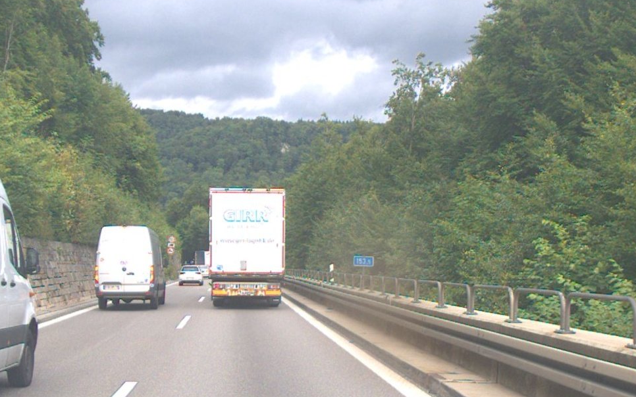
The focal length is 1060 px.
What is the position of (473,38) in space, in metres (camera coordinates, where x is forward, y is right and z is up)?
(54.75, 7.80, 7.67)

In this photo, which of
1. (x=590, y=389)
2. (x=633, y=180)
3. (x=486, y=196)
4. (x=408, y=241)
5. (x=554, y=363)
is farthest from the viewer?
(x=408, y=241)

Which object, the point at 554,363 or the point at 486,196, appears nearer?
the point at 554,363

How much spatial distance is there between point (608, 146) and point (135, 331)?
1375 cm

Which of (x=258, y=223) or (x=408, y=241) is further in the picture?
(x=408, y=241)

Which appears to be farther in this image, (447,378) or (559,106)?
(559,106)

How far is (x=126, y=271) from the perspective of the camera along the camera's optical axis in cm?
3290

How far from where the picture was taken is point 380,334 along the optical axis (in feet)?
68.6

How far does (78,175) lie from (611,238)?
2548 centimetres

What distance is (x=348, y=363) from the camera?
16.4 m

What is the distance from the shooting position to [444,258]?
4249 cm

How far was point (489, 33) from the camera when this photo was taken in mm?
49080

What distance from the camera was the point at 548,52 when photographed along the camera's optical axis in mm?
46843

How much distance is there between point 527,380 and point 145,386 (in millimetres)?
4618

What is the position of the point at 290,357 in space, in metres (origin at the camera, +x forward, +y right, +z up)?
(17.35, -0.46, -2.50)

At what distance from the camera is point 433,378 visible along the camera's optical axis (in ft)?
44.4

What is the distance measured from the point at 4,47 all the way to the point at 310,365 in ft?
191

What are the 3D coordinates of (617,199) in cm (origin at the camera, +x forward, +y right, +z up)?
(2757, 759, -4)

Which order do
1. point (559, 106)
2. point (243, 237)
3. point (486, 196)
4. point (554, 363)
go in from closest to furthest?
point (554, 363)
point (243, 237)
point (486, 196)
point (559, 106)

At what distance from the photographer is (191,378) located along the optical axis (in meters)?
14.1

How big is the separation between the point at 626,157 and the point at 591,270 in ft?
11.3

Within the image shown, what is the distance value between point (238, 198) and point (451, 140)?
32776 millimetres

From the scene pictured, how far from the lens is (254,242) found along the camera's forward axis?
3509 centimetres
